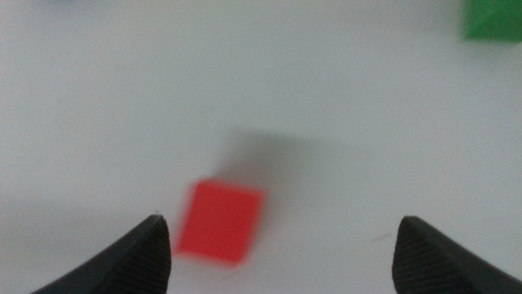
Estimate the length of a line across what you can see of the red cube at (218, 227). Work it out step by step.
Real span ≈ 4.7 cm
Opposite edges: (210, 257), (230, 184)
Apparent span = √((230 − 210)² + (257 − 184)²) = 76 px
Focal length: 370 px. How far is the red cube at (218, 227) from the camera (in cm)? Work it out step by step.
Depth = focal length × real span ÷ apparent span = 370 × 4.7 ÷ 76 = 22.9 cm
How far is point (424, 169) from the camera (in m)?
0.306
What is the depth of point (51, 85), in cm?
31.7
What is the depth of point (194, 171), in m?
0.308
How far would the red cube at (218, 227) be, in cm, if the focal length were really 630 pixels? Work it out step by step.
Depth = focal length × real span ÷ apparent span = 630 × 4.7 ÷ 76 = 39.0 cm
